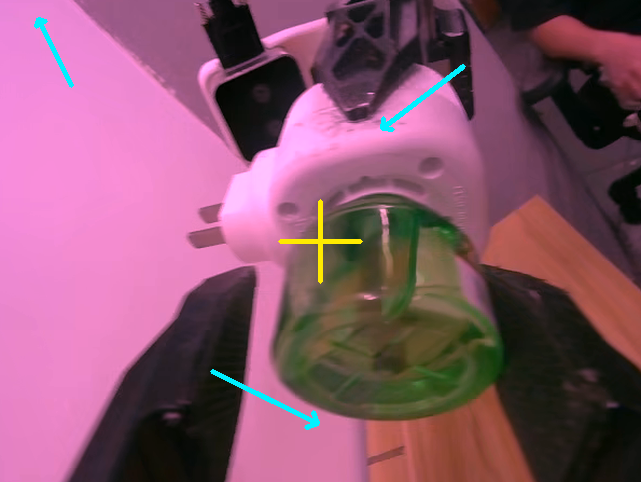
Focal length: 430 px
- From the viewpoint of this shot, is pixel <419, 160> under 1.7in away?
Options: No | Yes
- No
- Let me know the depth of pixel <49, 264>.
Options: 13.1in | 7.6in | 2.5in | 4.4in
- 13.1in
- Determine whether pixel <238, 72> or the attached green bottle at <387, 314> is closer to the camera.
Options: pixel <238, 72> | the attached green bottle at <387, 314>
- the attached green bottle at <387, 314>
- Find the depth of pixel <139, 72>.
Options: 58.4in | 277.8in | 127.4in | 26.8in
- 26.8in
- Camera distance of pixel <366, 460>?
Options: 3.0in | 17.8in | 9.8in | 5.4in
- 17.8in
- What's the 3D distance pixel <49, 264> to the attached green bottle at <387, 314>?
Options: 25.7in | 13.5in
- 13.5in
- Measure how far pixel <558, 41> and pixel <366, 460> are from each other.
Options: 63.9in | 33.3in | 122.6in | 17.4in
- 33.3in
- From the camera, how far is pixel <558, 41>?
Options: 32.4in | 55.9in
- 32.4in
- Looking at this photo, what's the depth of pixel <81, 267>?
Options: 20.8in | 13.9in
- 13.9in
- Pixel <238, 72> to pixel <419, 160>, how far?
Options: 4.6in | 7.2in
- 4.6in
